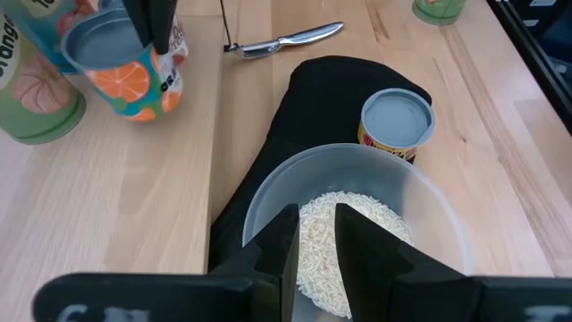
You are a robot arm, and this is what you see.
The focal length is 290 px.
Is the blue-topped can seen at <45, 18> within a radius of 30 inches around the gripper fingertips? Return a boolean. True
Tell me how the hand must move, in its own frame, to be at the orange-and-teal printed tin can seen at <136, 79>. The move is 4.6 inches to the left, 1.7 inches up and 4.4 inches forward.
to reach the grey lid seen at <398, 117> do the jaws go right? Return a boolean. True
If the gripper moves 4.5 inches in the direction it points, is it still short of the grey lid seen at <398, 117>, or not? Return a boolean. True
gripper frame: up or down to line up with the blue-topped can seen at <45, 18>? To aim directly at the blue-topped can seen at <45, 18>, the end effector must shift, in its own frame, up.
